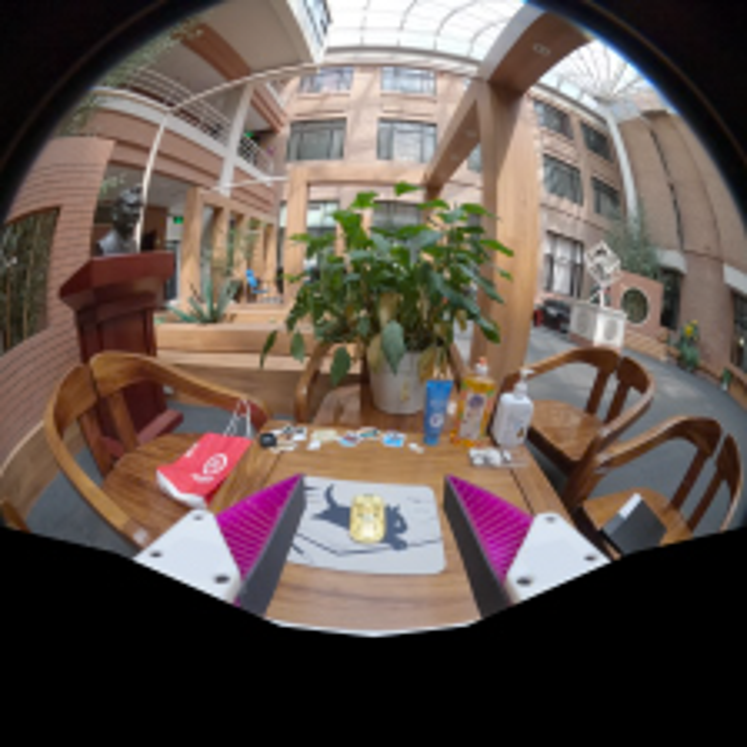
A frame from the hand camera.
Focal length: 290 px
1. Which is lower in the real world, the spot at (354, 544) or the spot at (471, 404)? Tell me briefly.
The spot at (354, 544) is lower.
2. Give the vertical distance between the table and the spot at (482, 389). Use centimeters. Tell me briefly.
It's 15.1 cm up.
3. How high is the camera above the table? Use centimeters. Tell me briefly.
The camera is at 39.4 cm.
